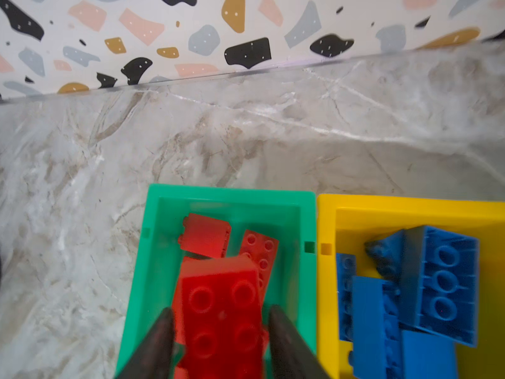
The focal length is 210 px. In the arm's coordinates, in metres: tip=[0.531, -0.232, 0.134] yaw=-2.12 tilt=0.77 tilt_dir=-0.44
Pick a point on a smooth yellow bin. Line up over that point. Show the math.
Smooth yellow bin: pixel (354, 219)
Going straight down, the gripper lands at: (221, 317)
Error right in the image ~ 0.091 m
Error up in the image ~ 0.051 m
Image right, in the arm's axes = (cos(yaw), sin(yaw)) = (cos(-2.12), sin(-2.12)) = (-0.522, -0.853)
Image up, in the arm's axes = (-sin(yaw), cos(yaw)) = (0.853, -0.522)
Move = error right * image right + error up * image up = 0.091 * (-0.522, -0.853) + 0.051 * (0.853, -0.522) = (-0.004, -0.104) m
New position = tip + move = (0.531, -0.232) + (-0.004, -0.104) = (0.527, -0.336) m
Distance to move = sqrt((-0.004)**2 + (-0.104)**2) = 0.104 m
Lined up before moving (within 0.02 m)? 0.104 >= 0.02, so no
